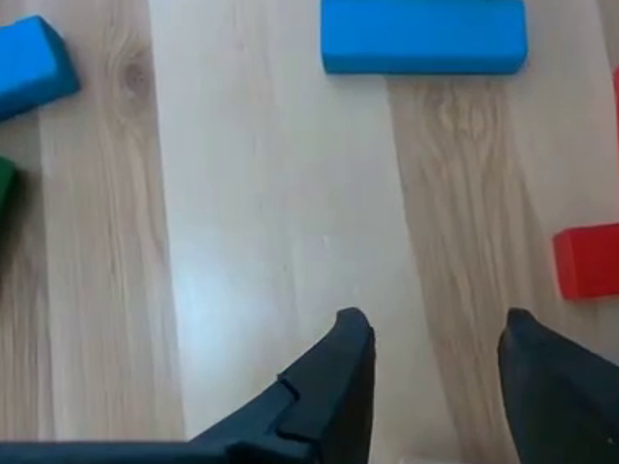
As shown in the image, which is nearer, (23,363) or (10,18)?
(23,363)

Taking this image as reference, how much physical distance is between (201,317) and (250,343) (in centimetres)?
2.0

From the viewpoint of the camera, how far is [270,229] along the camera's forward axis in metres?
0.199

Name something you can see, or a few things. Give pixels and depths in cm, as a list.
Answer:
- blue bar (422, 33): 19.0 cm

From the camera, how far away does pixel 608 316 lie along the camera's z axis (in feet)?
0.600

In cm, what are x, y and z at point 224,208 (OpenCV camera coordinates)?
(-3.0, -0.9, 20.2)

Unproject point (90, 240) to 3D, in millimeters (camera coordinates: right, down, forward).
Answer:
(-78, 3, 204)

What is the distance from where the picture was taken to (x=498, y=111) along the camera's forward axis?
0.199m

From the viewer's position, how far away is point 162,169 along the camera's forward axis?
8.12 inches

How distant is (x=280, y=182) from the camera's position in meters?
0.202

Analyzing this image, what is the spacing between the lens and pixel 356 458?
0.079 meters

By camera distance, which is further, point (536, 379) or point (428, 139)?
point (428, 139)

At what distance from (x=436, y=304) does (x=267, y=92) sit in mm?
103

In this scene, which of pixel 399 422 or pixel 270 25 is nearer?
pixel 399 422

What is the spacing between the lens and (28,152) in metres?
0.211

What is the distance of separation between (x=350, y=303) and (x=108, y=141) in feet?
0.355

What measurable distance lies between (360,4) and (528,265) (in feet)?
0.377

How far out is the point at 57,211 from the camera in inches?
8.15
